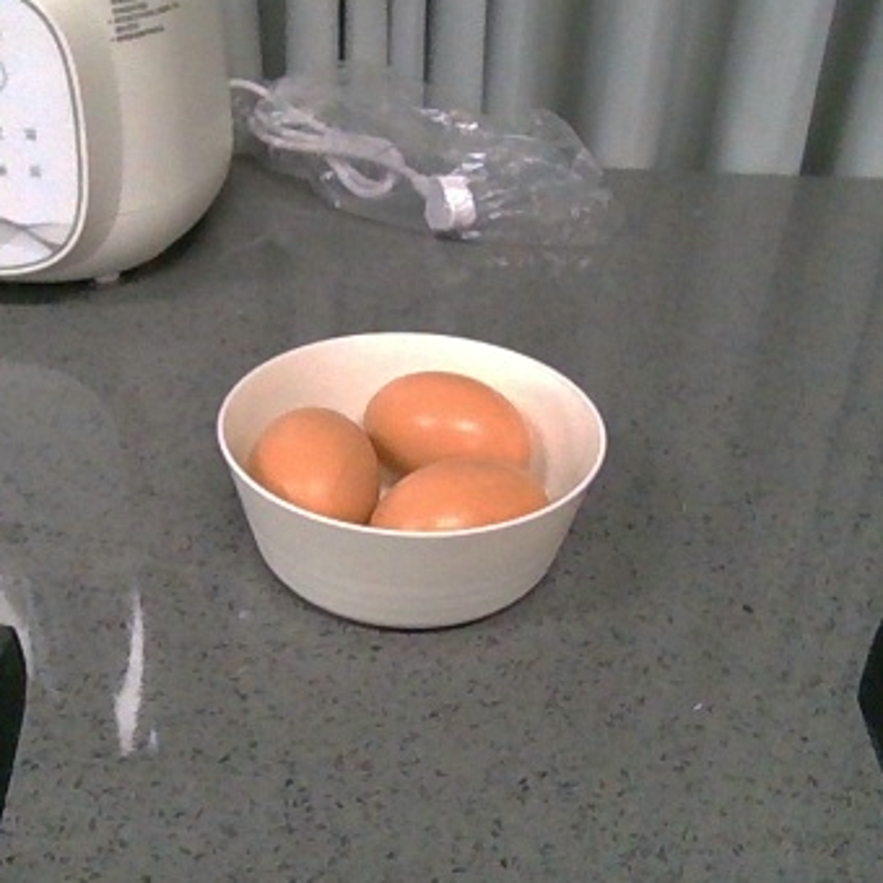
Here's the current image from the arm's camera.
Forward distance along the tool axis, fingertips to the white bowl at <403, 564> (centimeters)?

~15.0 cm

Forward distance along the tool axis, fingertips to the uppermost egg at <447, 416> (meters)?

~0.222 m

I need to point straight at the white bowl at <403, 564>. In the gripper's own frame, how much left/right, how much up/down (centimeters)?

right 0.9 cm / down 10.7 cm

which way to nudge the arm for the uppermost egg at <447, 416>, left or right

right

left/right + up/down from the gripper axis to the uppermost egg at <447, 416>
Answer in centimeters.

right 2.7 cm / down 10.1 cm

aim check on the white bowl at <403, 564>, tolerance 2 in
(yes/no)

no

